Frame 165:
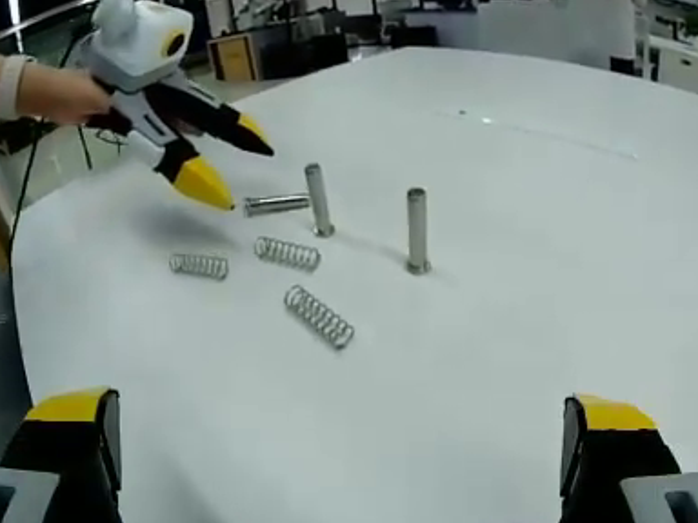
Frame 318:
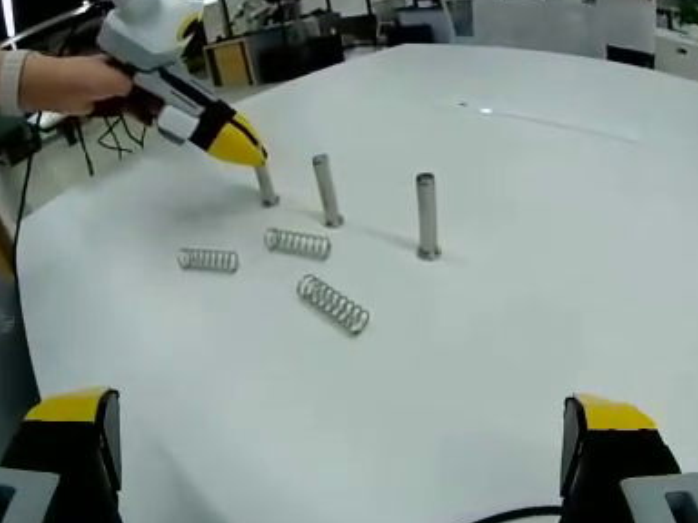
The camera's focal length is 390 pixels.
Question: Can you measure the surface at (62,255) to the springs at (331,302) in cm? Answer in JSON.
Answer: {"estimate_cm": 33.7}

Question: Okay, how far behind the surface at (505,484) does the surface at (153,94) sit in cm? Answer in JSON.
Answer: {"estimate_cm": 12.3}

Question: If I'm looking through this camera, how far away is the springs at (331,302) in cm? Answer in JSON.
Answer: {"estimate_cm": 22.7}

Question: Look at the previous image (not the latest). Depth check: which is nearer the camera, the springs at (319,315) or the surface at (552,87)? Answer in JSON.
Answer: {"estimate": "springs at (319,315)"}

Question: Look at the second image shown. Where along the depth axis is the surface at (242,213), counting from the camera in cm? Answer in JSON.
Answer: {"estimate_cm": 35.0}

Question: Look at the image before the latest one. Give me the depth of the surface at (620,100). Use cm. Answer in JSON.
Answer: {"estimate_cm": 53.8}

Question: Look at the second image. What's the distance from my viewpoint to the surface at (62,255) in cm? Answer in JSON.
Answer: {"estimate_cm": 34.9}

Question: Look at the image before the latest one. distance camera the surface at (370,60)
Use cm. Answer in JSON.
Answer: {"estimate_cm": 95.0}

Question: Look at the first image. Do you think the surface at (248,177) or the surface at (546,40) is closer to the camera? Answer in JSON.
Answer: {"estimate": "surface at (248,177)"}

